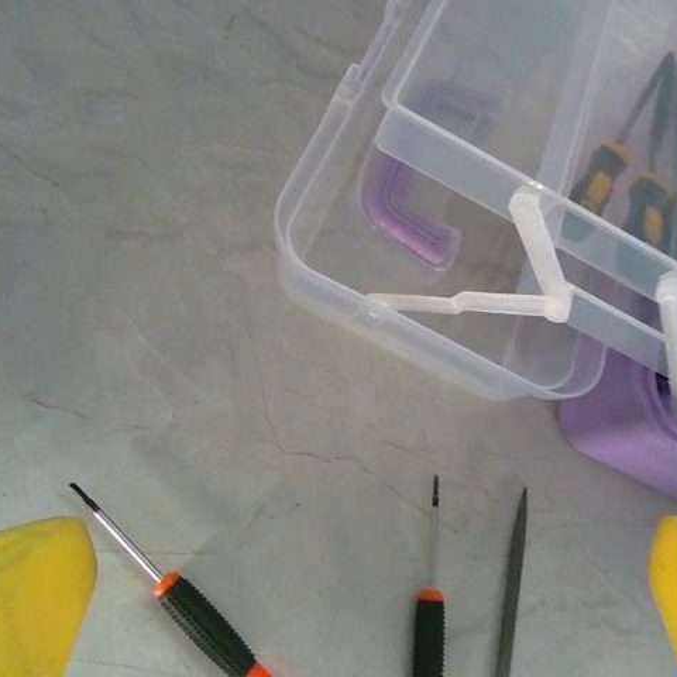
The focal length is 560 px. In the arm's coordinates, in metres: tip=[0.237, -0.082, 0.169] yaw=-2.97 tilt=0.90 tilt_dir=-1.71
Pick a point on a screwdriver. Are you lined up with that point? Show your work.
Screwdriver: pixel (200, 621)
Going straight down, the gripper lands at: (237, 562)
Gap right in the image ≈ -0.013 m
Gap up in the image ≈ -0.020 m
Image right, in the arm's axes = (cos(yaw), sin(yaw)) = (cos(-2.97), sin(-2.97)) = (-0.985, -0.171)
Image up, in the arm's axes = (-sin(yaw), cos(yaw)) = (0.171, -0.985)
Move = gap right × image right + gap up × image up = -0.013 × (-0.985, -0.171) + (-0.020) × (0.171, -0.985) = (0.009, 0.022) m
Target = tip + move = (0.237, -0.082) + (0.009, 0.022) = (0.246, -0.060) m
Distance to move = √(0.009² + 0.022²) = 0.024 m
Lined up (within 0.02 m)? 0.024 ≥ 0.02, so no
